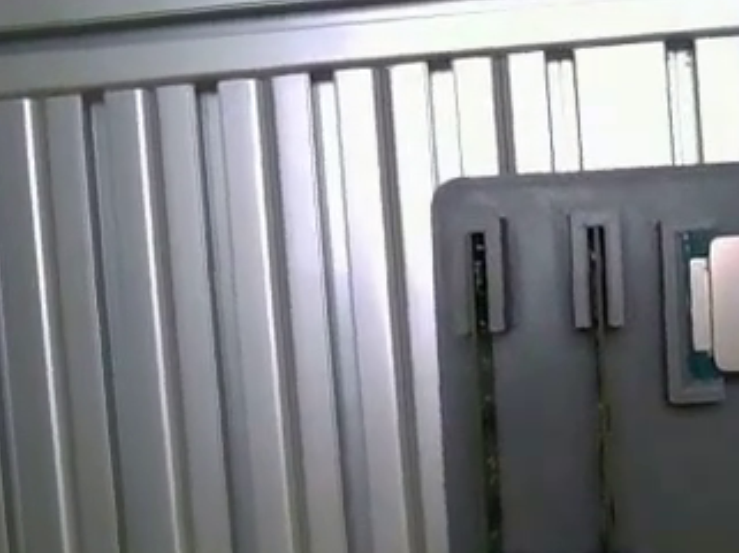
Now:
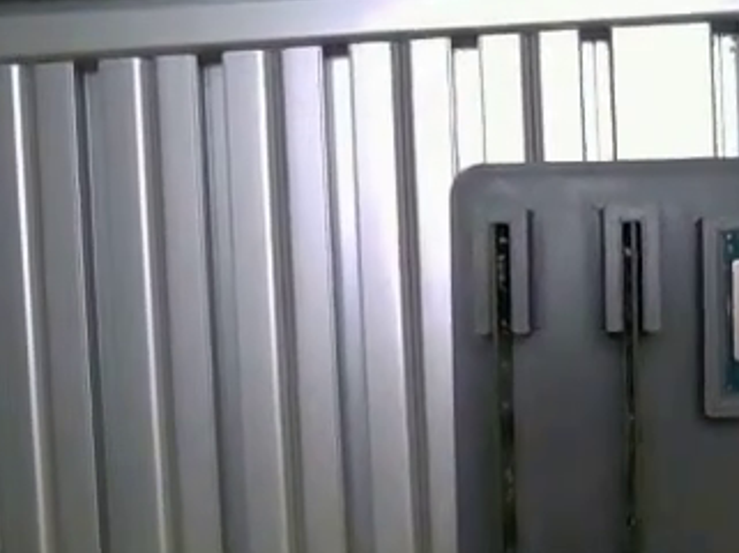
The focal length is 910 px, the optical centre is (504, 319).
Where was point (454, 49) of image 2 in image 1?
[431, 72]
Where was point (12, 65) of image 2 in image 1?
[24, 99]
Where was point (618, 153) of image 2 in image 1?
[583, 163]
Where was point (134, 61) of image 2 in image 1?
[136, 92]
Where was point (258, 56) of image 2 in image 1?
[251, 84]
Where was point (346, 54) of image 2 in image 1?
[331, 79]
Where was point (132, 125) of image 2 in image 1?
[136, 151]
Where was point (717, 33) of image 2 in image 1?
[672, 50]
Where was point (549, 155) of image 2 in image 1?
[520, 167]
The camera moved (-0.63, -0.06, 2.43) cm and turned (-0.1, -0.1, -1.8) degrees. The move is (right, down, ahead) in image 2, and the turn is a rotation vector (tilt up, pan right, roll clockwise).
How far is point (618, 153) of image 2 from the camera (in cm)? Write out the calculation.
Match in image 1: (583, 163)
Lens distortion: small
With the camera's turn undone = (583, 163) rotated by (0.1, 0.1, 1.8) degrees = (590, 164)
Shift in x = 590 - 618 = -28 px
Pixels from centre = 590 - 504 = 86 px
Depth = (focal length * move right - pixels from centre * move ahead) / shift = (910 * (-0.63) - 86 * 2.43) / (-28) = (-573.3 - 208.98) / (-28) = -782.28 / (-28) = 27.9 cm
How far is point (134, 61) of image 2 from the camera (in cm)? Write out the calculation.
Match in image 1: (136, 92)
Lens distortion: small
With the camera's turn undone = (136, 92) rotated by (0.1, 0.1, 1.8) degrees = (145, 79)
Shift in y = 79 - 61 = 18 px
Pixels from centre = 79 - 319 = -240 px
Depth = (focal length * move down - pixels from centre * move ahead) / shift = (910 * (-0.06) - (-240) * 2.43) / 18 = (-54.6 - (-583.2)) / 18 = 528.6 / 18 = 29.4 cm
